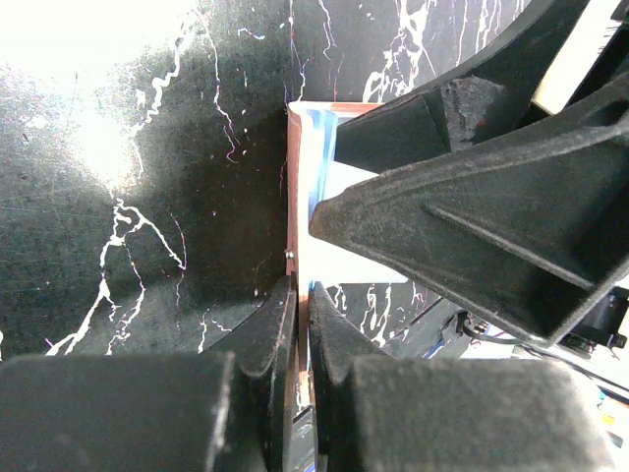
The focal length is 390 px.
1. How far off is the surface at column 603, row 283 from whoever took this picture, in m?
0.096 m.
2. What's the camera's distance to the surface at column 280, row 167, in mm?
184 mm.
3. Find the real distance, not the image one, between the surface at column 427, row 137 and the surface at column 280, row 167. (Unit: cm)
6.8 cm.
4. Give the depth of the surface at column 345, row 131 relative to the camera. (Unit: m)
0.169 m.
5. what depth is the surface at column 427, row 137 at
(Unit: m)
0.169 m.
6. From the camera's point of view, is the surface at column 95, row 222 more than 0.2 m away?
Nope.
